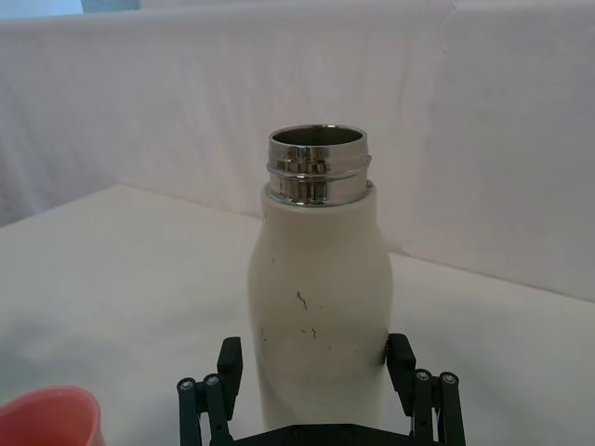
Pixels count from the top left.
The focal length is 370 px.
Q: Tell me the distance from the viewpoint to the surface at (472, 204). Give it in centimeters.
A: From the lens, the surface at (472, 204) is about 41.1cm away.
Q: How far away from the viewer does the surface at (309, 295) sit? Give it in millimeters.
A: The surface at (309, 295) is at a depth of 150mm.
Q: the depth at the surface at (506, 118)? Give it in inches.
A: The surface at (506, 118) lies at roughly 14.0in from the camera.
